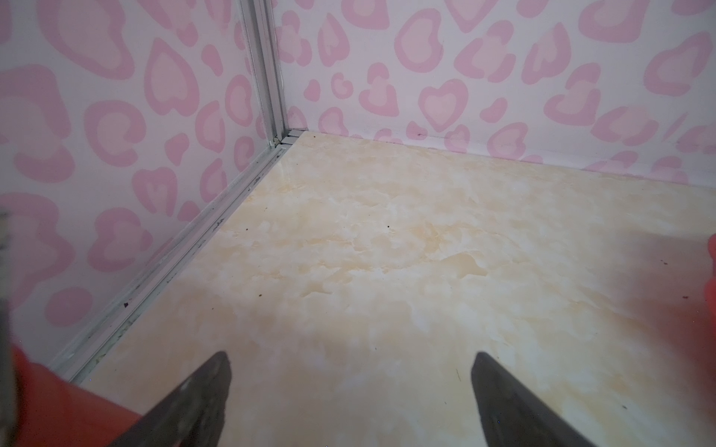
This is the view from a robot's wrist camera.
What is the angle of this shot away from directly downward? 47°
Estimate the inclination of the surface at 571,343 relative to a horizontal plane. 0°
